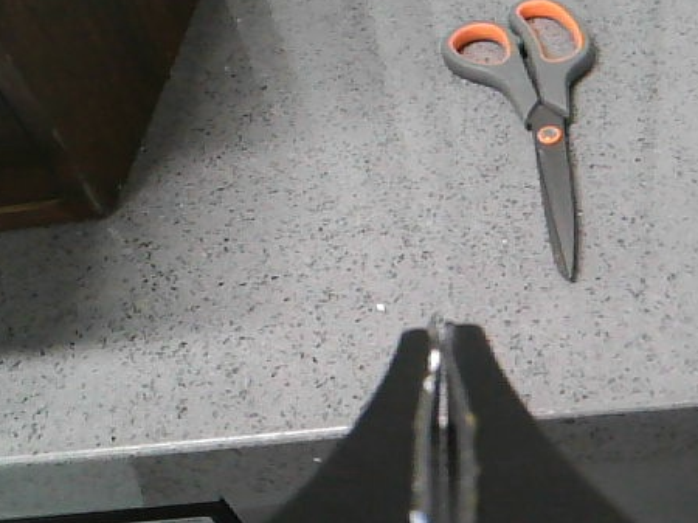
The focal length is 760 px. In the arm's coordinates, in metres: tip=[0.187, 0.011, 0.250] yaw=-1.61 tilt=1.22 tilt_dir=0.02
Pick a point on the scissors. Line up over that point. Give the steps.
Scissors: pixel (534, 78)
Spot straight below the gripper: below the picture
Error right in the picture: about 0.030 m
Error up in the picture: about 0.259 m
Picture right, in the arm's axes = (cos(yaw), sin(yaw)) = (cos(-1.61), sin(-1.61)) = (-0.039, -0.999)
Picture up, in the arm's axes = (-sin(yaw), cos(yaw)) = (0.999, -0.039)
Move = error right * picture right + error up * picture up = 0.030 * (-0.039, -0.999) + 0.259 * (0.999, -0.039) = (0.258, -0.040) m
New position = tip + move = (0.187, 0.011) + (0.258, -0.040) = (0.445, -0.029) m
Length of the move = sqrt(0.258^2 + (-0.040)^2) = 0.261 m
Already lined up (within 0.02 m)? 0.261 >= 0.02, so no
